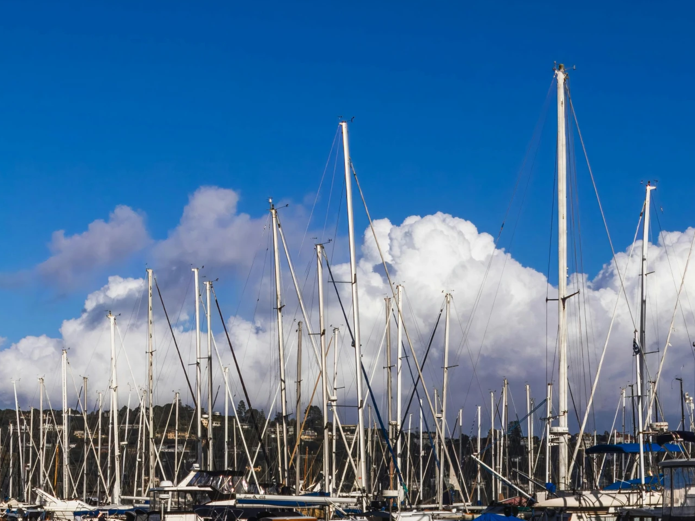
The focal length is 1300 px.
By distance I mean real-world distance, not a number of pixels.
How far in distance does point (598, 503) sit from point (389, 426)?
27.3 meters

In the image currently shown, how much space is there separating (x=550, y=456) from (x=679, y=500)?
1684 cm

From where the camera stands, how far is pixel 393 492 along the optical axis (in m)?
57.8

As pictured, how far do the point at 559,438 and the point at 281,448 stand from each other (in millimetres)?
29971

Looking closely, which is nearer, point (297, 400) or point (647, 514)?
point (647, 514)

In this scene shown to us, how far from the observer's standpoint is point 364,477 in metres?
61.7

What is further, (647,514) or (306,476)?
(306,476)

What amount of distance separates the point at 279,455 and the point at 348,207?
15.3 meters

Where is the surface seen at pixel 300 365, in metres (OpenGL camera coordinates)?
(-2.47, -5.50, -67.65)

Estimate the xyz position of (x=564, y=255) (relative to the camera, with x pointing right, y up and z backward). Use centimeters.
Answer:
(730, 18, -4349)

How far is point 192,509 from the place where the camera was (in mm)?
72913

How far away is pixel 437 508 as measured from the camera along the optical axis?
2293 inches

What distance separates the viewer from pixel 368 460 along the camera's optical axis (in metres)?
77.0

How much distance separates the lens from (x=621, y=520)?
126 feet

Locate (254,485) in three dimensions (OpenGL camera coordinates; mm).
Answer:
(-4959, -12025, -69167)

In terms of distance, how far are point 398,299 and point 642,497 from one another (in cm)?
3299

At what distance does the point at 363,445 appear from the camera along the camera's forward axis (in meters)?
62.4

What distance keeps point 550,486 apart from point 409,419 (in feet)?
96.3

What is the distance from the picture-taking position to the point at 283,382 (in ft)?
224

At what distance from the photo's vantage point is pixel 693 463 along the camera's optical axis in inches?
1344
